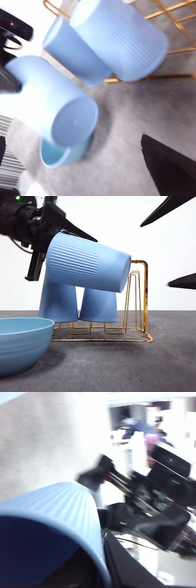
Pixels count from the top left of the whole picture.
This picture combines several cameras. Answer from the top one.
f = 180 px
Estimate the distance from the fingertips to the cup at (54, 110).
6.9 cm
